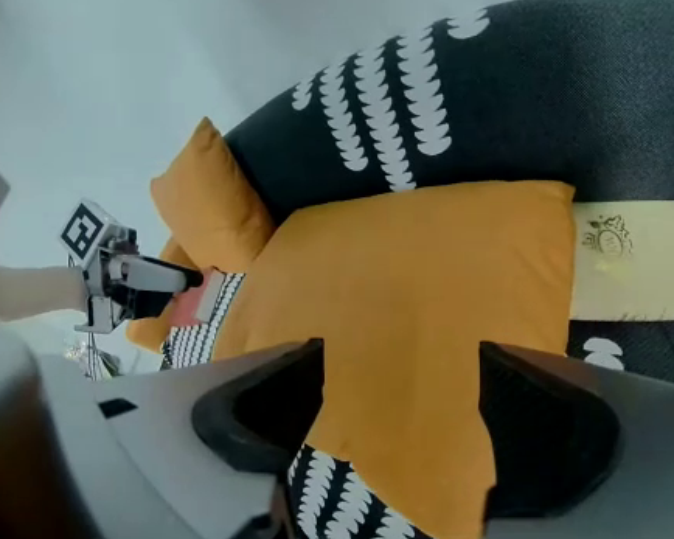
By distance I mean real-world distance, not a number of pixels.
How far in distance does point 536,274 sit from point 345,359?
20.2 centimetres

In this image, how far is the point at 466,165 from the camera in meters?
0.247

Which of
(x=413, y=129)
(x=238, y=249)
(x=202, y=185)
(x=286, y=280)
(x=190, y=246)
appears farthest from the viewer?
(x=190, y=246)

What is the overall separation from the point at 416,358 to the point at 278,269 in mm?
260

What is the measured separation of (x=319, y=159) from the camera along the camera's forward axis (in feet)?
1.272

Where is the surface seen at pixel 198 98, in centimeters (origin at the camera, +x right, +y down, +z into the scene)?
(-37.0, -39.7, 47.0)

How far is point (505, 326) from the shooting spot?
164mm

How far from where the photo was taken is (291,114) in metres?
0.355

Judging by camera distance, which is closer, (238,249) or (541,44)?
(541,44)

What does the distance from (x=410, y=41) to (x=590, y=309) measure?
1.253 feet

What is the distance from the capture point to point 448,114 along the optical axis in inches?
8.45

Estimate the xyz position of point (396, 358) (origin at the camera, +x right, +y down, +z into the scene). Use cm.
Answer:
(5.2, 8.3, 21.1)

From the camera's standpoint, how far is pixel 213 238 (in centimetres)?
60.8

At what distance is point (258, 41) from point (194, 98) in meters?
0.289

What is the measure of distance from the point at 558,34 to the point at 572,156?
0.451 ft

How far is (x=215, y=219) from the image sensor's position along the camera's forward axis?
550 mm

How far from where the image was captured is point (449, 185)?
0.854 ft

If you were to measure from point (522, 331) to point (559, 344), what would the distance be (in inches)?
1.39

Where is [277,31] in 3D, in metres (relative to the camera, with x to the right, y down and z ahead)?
(-0.121, -0.368, 0.268)

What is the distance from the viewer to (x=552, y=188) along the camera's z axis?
0.584 feet

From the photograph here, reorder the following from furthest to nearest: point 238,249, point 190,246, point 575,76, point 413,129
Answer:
1. point 190,246
2. point 238,249
3. point 413,129
4. point 575,76

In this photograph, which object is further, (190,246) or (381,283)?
(190,246)

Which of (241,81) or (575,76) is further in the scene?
(241,81)
